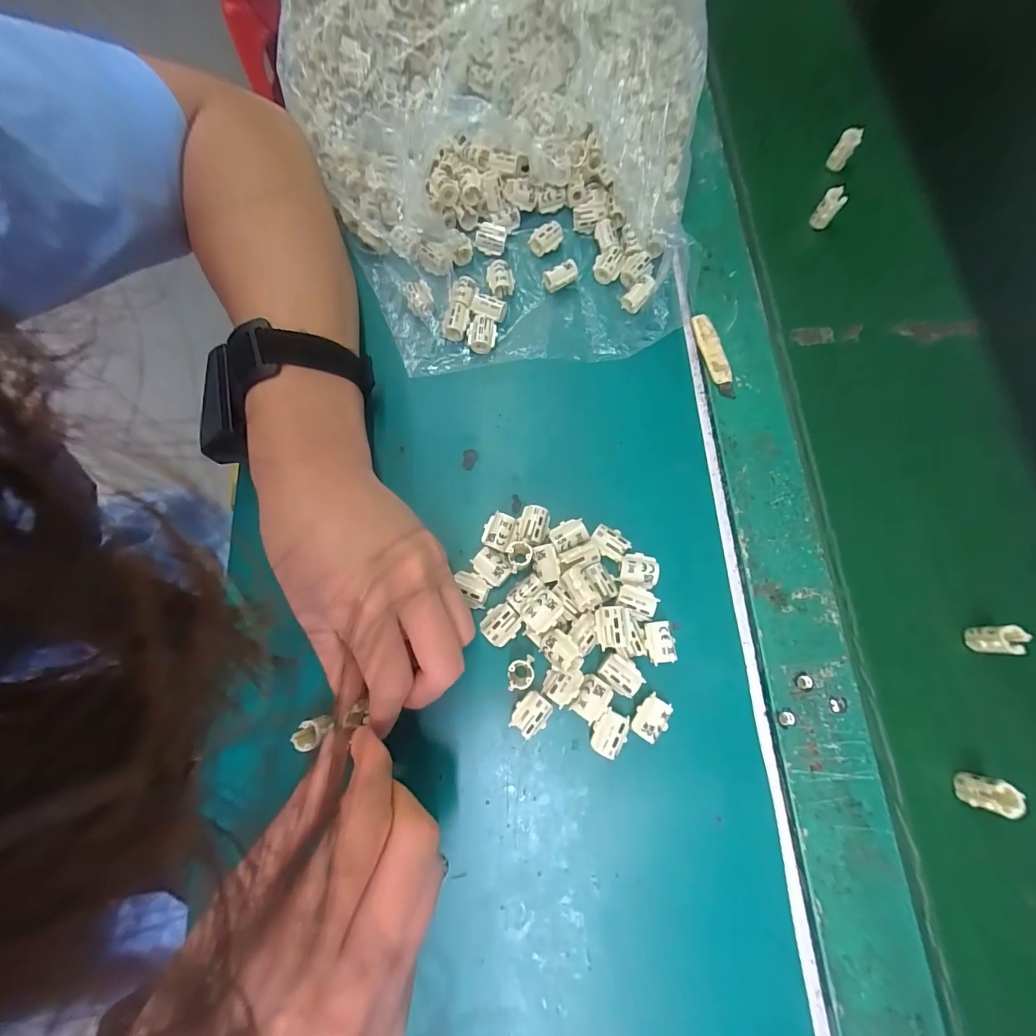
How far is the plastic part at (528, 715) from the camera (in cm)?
23.9
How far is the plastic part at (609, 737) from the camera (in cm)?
23.5
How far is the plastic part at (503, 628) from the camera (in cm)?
25.0
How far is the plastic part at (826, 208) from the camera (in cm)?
31.9
